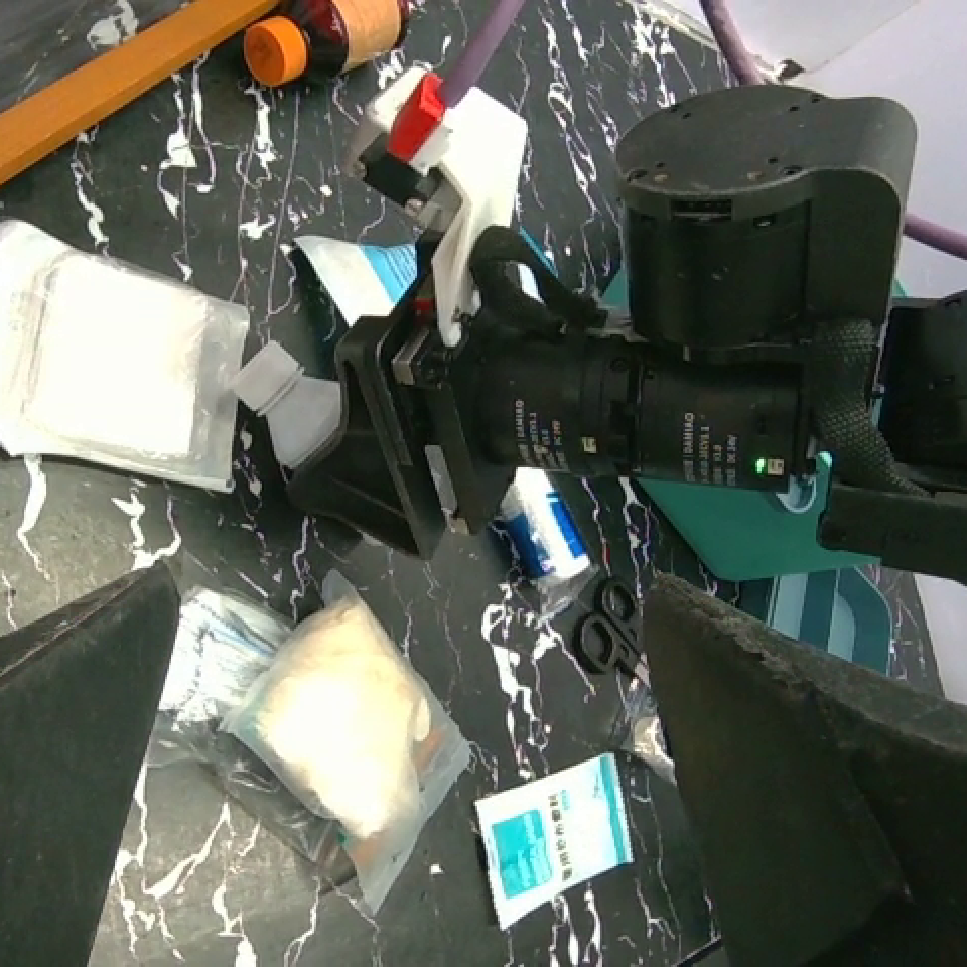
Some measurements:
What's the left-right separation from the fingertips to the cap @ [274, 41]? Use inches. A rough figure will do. left by 3
